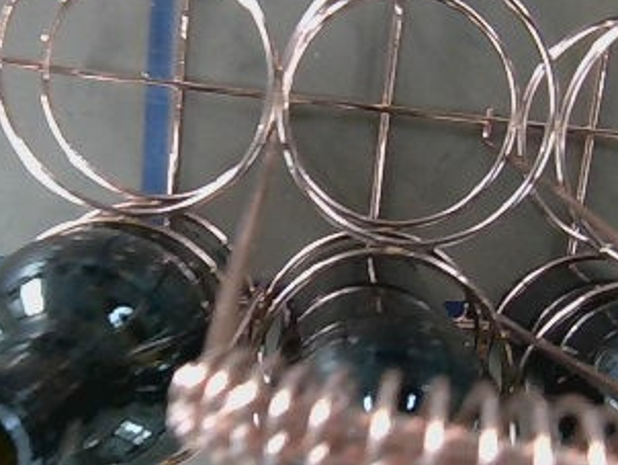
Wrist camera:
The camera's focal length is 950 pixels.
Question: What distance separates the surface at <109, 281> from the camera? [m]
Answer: Approximately 0.247 m.

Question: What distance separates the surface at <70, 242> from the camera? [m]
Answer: Approximately 0.261 m.

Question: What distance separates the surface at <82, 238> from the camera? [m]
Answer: Approximately 0.264 m.

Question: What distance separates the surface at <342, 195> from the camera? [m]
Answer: Approximately 0.411 m.

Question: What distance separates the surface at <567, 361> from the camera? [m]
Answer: Approximately 0.284 m.

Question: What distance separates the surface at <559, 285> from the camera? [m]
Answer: Approximately 0.347 m.

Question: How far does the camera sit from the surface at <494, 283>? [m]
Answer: I'd estimate 0.416 m.

